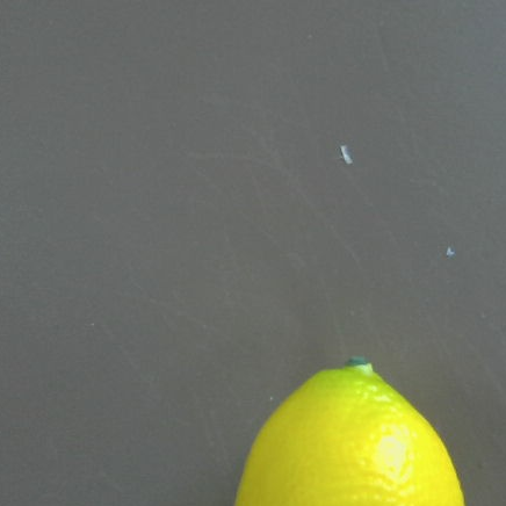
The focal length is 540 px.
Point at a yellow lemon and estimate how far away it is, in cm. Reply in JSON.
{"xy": [349, 476], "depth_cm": 13.1}
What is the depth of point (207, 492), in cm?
19.1
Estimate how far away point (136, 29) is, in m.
0.21
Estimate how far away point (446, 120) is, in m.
0.20
